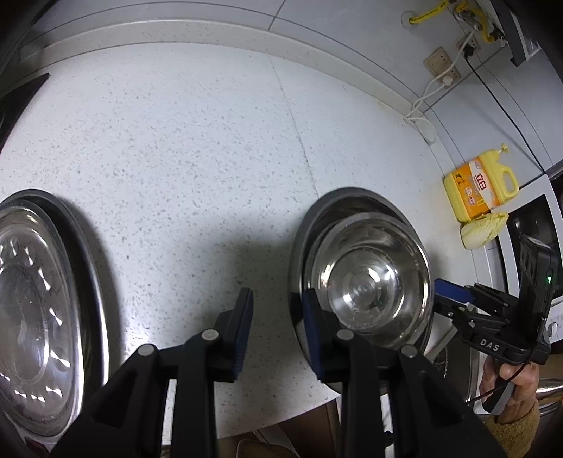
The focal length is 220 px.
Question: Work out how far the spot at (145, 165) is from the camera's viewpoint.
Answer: Around 163 millimetres.

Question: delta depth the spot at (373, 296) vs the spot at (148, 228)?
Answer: Around 36 millimetres, I think.

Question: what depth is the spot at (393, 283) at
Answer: The depth is 186 millimetres.

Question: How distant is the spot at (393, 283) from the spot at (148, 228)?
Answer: They're about 223 millimetres apart.

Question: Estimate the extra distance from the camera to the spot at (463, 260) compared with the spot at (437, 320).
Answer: The spot at (463, 260) is 123 millimetres farther back.

